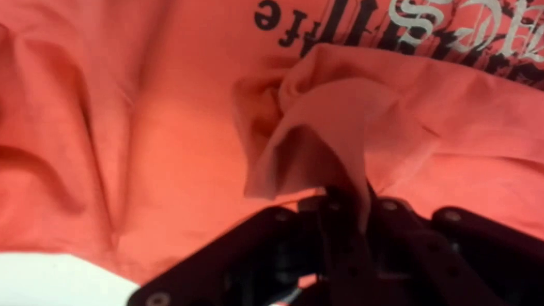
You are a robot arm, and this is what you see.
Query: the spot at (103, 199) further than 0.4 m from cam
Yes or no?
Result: No.
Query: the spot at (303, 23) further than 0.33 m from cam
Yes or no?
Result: No.
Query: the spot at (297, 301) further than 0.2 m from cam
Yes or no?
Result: No.
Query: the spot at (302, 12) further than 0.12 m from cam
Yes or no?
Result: Yes.
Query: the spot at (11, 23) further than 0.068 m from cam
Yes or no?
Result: Yes.
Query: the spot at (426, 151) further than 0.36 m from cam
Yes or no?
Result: No.
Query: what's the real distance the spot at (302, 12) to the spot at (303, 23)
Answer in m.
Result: About 0.004 m.
